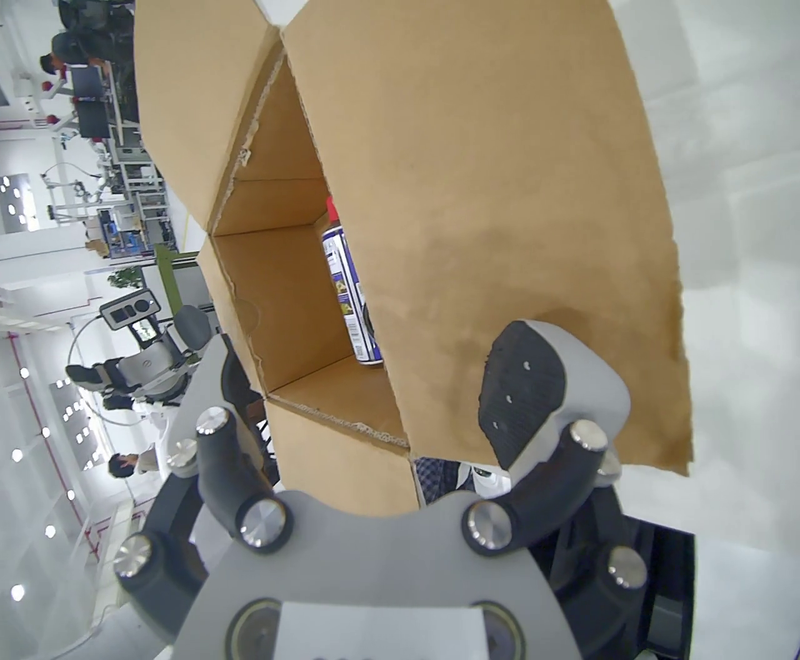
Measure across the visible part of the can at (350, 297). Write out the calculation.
Actual size ≈ 16.0 cm
Edge pixels: (330, 229), (371, 365)
Size in pixels = √((371 − 330)² + (365 − 229)²) = 142 px
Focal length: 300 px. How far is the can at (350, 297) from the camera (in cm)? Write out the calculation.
Distance from the camera = focal length × actual size / size in pixels = 300 × 16.0 / 142 = 33.8 cm
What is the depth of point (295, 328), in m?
0.43
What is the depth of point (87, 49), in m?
2.58
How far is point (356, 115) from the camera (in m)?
0.13
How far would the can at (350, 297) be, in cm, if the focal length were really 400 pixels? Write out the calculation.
Distance from the camera = focal length × actual size / size in pixels = 400 × 16.0 / 142 = 45.1 cm
